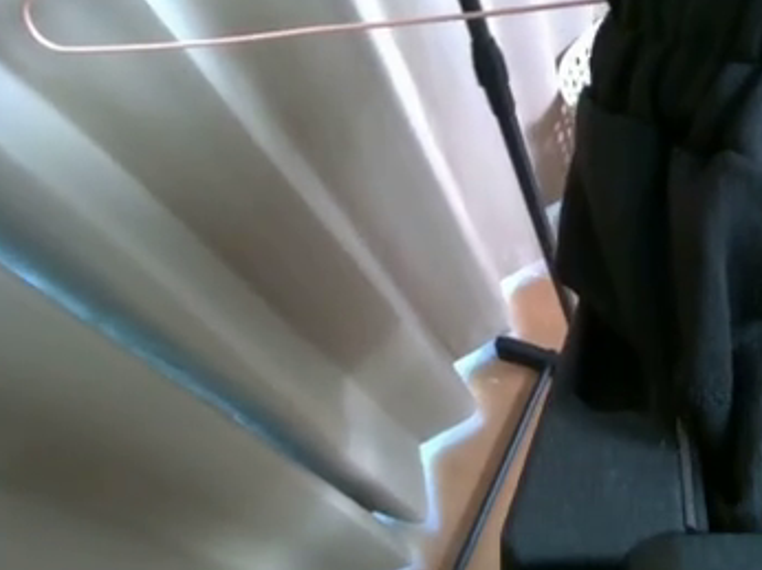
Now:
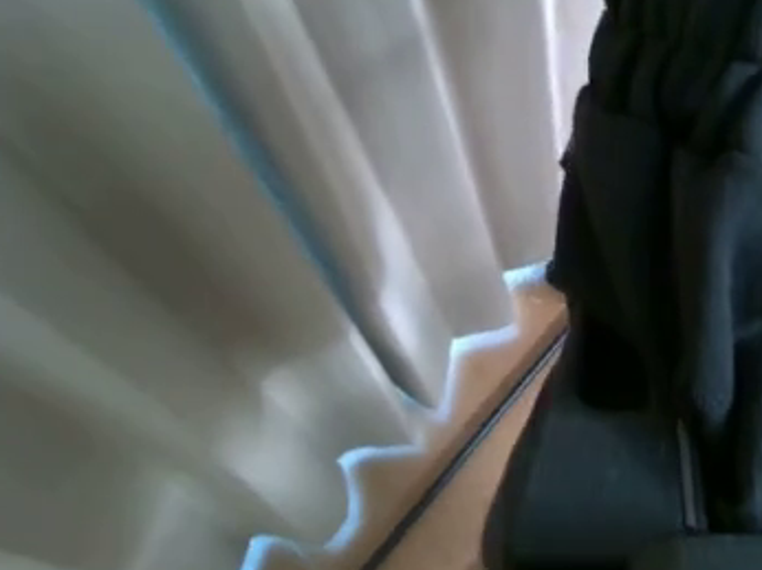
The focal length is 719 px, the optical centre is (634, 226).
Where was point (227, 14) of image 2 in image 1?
[60, 210]
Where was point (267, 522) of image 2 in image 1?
out of view
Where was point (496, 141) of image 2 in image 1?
[398, 243]
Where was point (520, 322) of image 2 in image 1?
[484, 407]
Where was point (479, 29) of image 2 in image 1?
[340, 144]
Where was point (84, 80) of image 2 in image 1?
out of view
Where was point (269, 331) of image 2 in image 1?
[214, 502]
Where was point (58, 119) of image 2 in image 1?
out of view
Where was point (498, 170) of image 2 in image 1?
[411, 269]
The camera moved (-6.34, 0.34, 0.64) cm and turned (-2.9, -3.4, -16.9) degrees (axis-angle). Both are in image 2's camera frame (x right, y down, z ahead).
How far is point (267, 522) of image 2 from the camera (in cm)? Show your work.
Same point in image 1: out of view, so can't triangulate
Depth by eye ≈ 102.6 cm
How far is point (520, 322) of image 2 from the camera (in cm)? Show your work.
Same point in image 1: (484, 407)
Lens distortion: small
With the camera's turn undone = (484, 407) rotated by (2.9, 3.4, 16.9) degrees = (489, 323)
Parallax in x = 489 - 520 = -31 px
Pixels from centre = 489 - 634 = -145 px
Depth = (focal length · move right - pixels from centre · move ahead) / parallax = (719 · (-6.34) - (-145) · 0.64) / (-31) = (-4558.46 - (-92.8)) / (-31) = -4465.66 / (-31) = 144.1 cm
